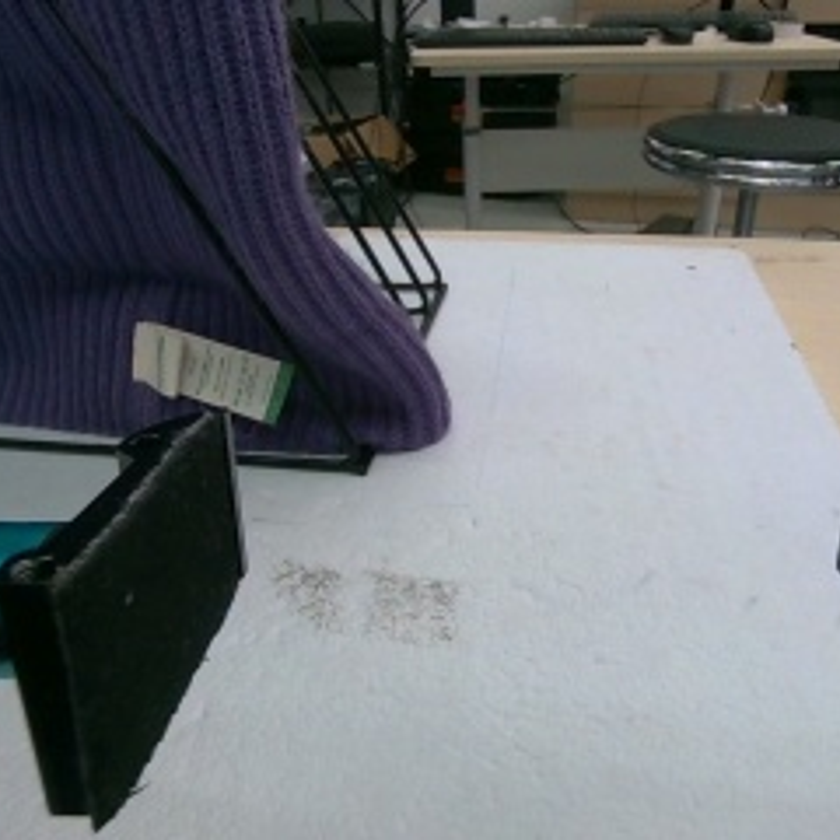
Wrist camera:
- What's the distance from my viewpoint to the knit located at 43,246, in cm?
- 24.4cm
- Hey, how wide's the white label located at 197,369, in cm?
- 1.8cm
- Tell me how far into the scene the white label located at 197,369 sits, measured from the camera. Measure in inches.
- 9.9in
